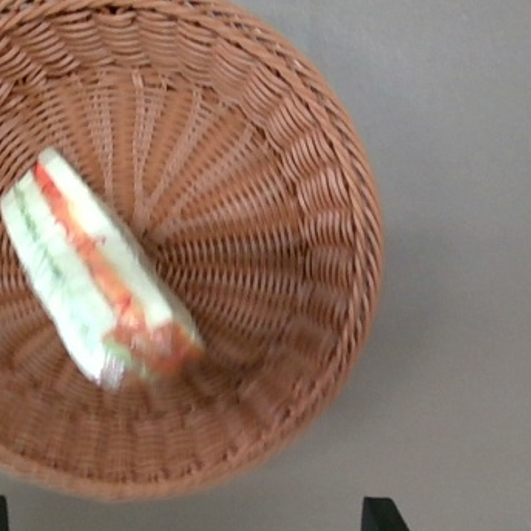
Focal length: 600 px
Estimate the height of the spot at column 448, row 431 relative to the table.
0.0 inches
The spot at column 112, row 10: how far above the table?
1.7 inches
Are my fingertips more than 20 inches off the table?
no
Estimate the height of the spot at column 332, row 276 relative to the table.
1.3 inches
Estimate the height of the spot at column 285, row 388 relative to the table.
1.5 inches
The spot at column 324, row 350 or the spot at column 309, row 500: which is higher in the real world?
the spot at column 324, row 350
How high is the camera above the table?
14.9 inches
